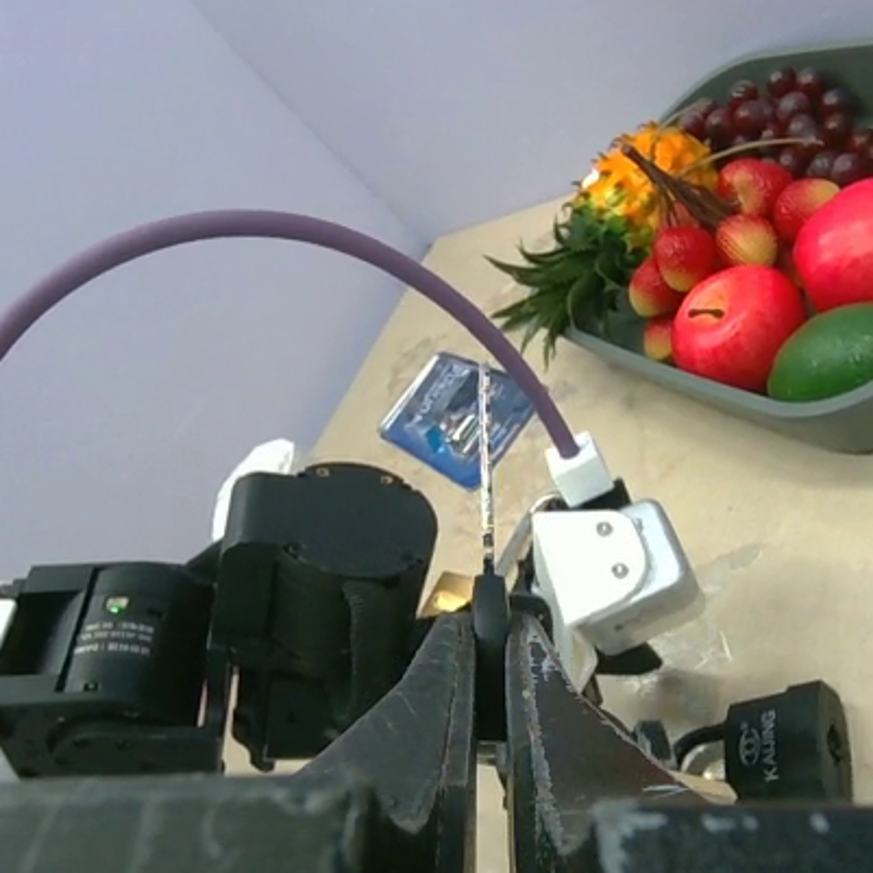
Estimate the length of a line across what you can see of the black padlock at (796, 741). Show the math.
Real span ≈ 5.3 cm
Edge pixels: (723, 741), (847, 741)
Span in pixels = 847 − 723 = 124 px
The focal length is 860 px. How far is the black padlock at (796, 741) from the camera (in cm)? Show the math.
Distance from the camera = focal length × real span ÷ span in pixels = 860 × 5.3 ÷ 124 = 36.8 cm
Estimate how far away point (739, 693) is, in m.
0.427
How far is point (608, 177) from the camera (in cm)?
57.8
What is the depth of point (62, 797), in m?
0.034
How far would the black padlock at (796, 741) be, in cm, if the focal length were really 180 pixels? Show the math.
Distance from the camera = focal length × real span ÷ span in pixels = 180 × 5.3 ÷ 124 = 7.7 cm
